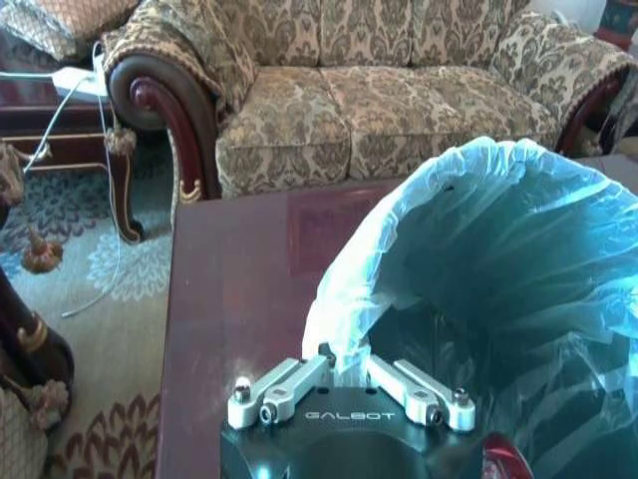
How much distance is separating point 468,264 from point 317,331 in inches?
6.06

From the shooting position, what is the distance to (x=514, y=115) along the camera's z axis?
1523 mm

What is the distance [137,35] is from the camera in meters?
1.050

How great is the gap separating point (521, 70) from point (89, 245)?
226.3 cm

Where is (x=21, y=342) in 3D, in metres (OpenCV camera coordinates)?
(-0.750, 0.187, 0.796)

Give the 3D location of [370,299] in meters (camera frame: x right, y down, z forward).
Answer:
(0.024, 0.022, 0.167)

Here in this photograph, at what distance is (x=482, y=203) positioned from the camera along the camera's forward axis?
0.724ft

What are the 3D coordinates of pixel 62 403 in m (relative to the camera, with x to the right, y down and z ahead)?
(-0.679, 0.314, 0.831)

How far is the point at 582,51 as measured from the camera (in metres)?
1.549

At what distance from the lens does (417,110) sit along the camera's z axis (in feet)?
4.680

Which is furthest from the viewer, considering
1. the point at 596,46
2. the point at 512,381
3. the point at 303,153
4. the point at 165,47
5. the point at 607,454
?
the point at 596,46

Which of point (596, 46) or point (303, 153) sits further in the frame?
point (596, 46)

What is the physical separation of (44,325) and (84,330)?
30.6 cm

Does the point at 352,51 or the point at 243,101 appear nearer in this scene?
the point at 243,101

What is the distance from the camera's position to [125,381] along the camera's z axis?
41.95 inches

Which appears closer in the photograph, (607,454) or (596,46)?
(607,454)

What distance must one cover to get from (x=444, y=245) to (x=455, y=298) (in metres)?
0.054

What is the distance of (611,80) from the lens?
1.510 m

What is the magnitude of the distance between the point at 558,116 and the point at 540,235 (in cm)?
172.1

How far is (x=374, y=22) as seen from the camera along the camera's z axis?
5.584 ft

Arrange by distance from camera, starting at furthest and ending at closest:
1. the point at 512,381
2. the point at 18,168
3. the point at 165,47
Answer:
the point at 165,47, the point at 18,168, the point at 512,381

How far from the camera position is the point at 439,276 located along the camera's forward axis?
0.878ft

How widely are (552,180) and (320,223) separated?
64.9 cm
